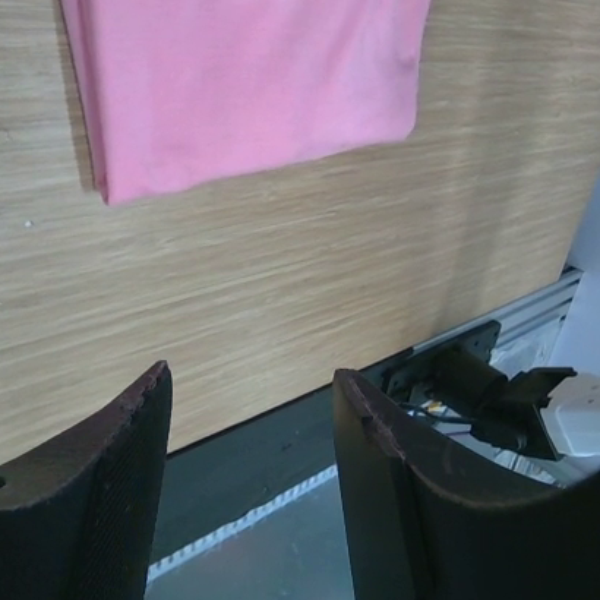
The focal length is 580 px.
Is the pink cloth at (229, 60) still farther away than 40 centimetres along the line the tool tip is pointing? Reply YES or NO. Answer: NO
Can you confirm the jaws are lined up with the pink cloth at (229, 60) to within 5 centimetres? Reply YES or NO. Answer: YES
